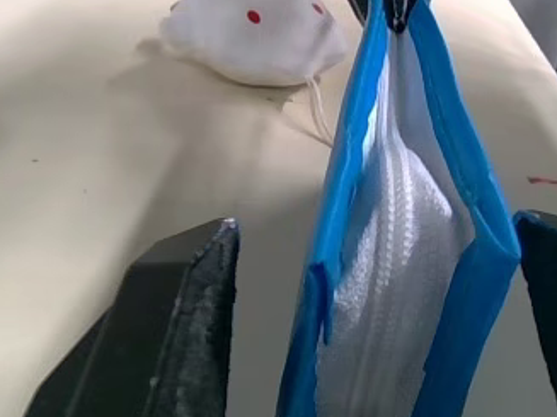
[INFO] the surface at (554, 96) depth (from camera): 0.352 m
[INFO] far object the surface at (38, 358) vs the blue fabric near (392, 322): the surface at (38, 358)
[INFO] the surface at (537, 181) depth: 0.274 m
[INFO] front-most of the surface at (360, 366), the surface at (114, 315): the surface at (114, 315)
